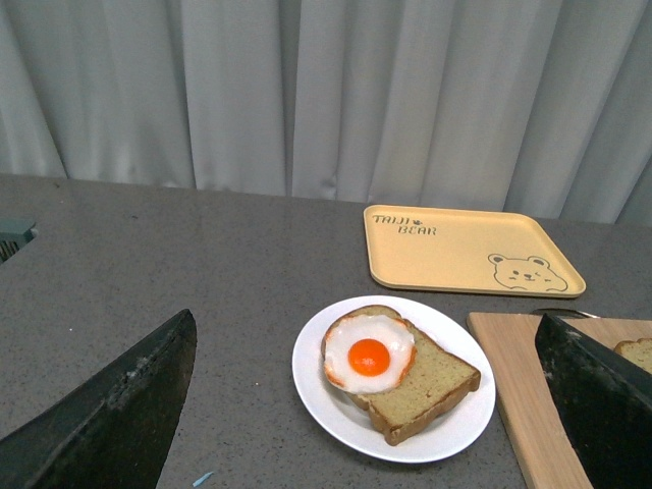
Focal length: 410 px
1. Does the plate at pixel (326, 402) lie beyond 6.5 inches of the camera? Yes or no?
yes
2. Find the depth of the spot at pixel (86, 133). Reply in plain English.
That's 29.4 inches.
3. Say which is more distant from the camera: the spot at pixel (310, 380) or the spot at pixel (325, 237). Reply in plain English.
The spot at pixel (325, 237) is more distant.
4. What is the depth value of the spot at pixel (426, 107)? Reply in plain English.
It's about 25.8 inches away.
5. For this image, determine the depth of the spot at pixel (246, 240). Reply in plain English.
Depth: 25.1 inches.
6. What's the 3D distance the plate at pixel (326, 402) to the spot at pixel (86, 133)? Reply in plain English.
Straight line: 26.8 inches.
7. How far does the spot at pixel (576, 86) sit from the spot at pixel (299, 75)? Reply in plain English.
17.5 inches
